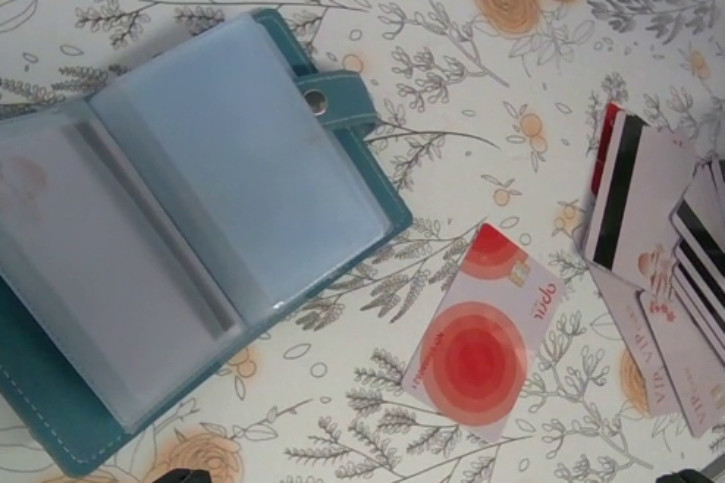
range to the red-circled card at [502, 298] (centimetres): 29.1
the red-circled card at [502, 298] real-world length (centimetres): 8.4
